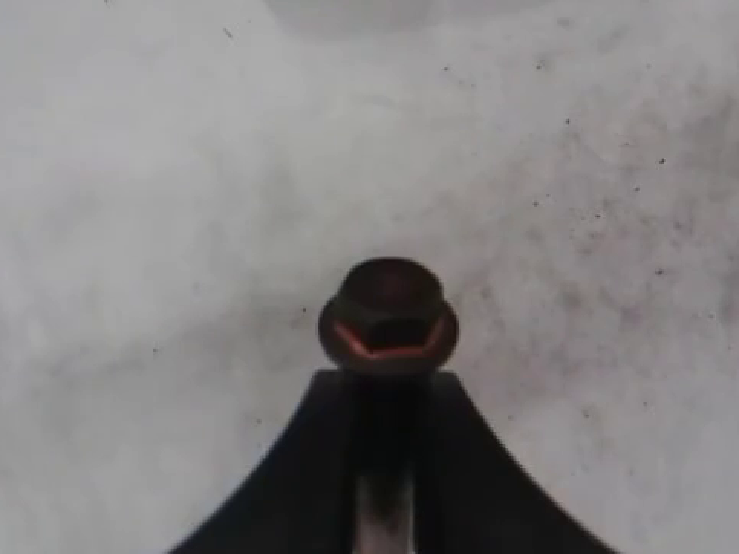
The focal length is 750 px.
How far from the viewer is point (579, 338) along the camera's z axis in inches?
11.49

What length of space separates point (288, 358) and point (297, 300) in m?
0.02

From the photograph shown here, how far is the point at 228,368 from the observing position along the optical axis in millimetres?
260

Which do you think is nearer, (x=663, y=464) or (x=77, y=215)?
(x=77, y=215)

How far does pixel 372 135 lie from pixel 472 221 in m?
0.05

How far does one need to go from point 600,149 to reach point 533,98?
3.4 cm

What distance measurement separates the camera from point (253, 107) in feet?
0.89

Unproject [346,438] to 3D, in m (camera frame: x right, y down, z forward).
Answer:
(-0.003, 0.020, 0.095)

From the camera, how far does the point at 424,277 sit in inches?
4.11

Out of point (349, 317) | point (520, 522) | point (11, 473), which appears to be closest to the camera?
point (520, 522)

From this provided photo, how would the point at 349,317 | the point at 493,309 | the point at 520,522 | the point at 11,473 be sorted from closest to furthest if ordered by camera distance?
the point at 520,522
the point at 349,317
the point at 11,473
the point at 493,309

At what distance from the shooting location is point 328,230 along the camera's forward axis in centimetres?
27.2

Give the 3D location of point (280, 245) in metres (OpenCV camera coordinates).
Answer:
(-0.031, -0.011, 0.268)

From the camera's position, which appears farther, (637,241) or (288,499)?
(637,241)

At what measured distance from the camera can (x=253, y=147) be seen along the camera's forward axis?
269mm

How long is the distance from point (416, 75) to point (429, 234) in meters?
0.06

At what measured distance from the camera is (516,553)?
0.07 meters

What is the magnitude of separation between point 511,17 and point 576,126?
5.1cm

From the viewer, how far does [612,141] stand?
304mm

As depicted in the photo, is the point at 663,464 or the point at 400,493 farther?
the point at 663,464

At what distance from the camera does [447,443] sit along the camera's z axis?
94mm

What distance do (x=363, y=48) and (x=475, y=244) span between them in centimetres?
8.6

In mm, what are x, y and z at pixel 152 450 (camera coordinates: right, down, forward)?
(-70, 56, 252)
